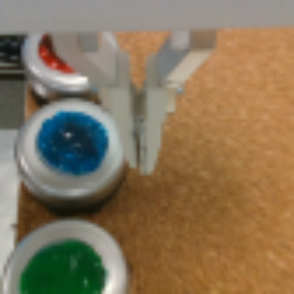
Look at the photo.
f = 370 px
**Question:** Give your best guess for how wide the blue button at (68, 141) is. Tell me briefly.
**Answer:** The blue button at (68, 141): about 41 mm.

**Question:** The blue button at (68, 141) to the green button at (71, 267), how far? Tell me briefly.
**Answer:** Looks like 72 mm.

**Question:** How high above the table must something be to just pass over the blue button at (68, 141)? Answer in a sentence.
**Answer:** It reaches 48 mm.

